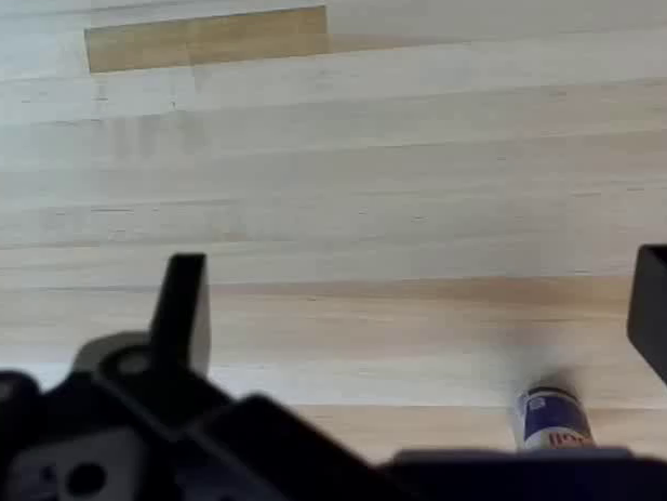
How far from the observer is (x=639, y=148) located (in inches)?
21.85

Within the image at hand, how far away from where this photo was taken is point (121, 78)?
0.59m

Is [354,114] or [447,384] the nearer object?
[354,114]

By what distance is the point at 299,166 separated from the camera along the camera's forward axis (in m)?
0.59

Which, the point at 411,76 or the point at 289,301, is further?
the point at 289,301

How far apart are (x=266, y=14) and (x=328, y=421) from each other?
322 mm

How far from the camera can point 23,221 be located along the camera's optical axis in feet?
2.09

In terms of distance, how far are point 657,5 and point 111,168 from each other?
1.345 ft

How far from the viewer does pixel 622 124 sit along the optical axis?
0.55 metres

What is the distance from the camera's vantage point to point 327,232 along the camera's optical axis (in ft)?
1.98

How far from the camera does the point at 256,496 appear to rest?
87 mm

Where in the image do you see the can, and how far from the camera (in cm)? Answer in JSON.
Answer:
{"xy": [555, 419], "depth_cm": 56.5}

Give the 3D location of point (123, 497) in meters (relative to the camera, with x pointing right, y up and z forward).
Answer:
(-0.030, -0.035, 0.113)

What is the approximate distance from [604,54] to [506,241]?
146 millimetres

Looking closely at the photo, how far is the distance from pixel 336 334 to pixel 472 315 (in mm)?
105

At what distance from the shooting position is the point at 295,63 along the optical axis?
570 mm

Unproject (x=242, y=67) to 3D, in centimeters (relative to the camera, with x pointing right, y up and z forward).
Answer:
(-6.8, 13.6, 57.7)

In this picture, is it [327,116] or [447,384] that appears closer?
[327,116]
